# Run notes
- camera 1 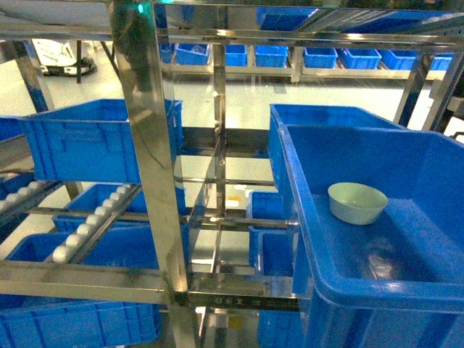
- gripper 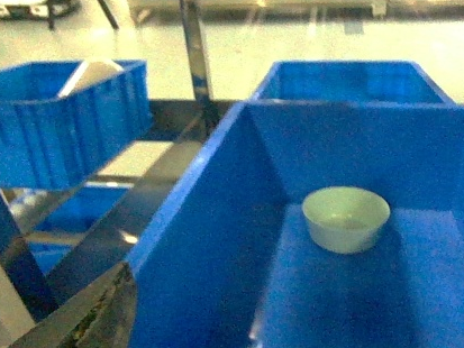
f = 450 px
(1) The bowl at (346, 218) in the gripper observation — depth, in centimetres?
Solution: 67.0 centimetres.
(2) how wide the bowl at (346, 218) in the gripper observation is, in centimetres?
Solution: 11.3 centimetres.
